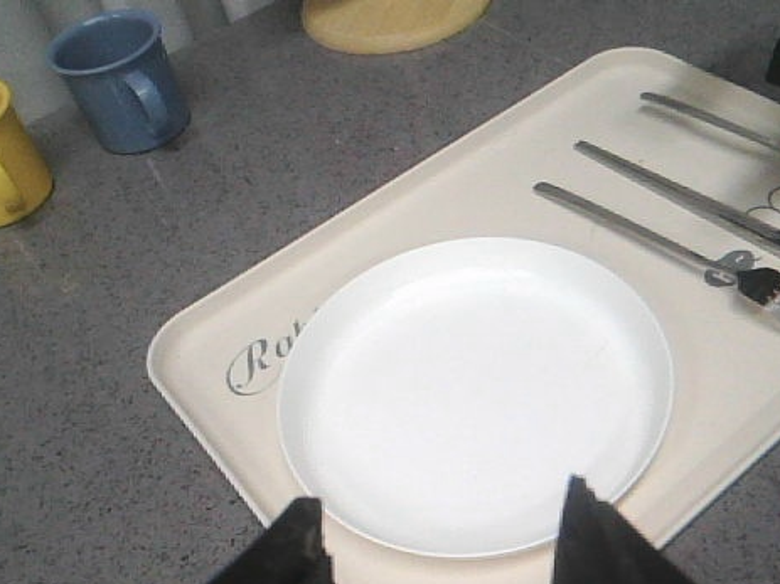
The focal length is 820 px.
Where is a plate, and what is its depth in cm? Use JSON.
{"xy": [477, 371], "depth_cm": 40.6}
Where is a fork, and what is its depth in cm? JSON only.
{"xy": [762, 285], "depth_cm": 40.3}
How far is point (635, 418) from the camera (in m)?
0.373
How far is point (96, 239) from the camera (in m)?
0.520
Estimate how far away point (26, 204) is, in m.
0.534
